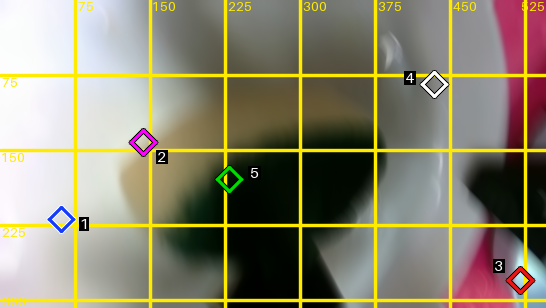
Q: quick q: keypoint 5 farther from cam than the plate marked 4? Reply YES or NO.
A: NO
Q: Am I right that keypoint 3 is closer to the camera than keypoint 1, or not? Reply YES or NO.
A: NO
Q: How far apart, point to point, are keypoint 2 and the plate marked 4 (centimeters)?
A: Measured point to point, keypoint 2 and the plate marked 4 are 9.4 cm apart.
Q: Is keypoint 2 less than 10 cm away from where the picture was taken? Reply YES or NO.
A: YES
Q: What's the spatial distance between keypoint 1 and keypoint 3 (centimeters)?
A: The estimated distance from keypoint 3 to keypoint 1 is 25.1 cm.
